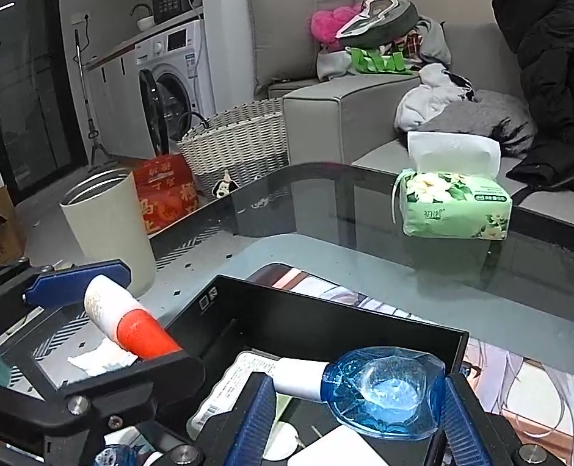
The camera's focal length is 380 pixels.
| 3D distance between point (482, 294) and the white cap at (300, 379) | 0.268 m |
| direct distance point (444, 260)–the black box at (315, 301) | 0.201 m |
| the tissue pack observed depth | 0.367 m |
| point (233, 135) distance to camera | 1.160 m |
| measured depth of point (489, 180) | 0.387 m |
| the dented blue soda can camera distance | Dented blue soda can not found |
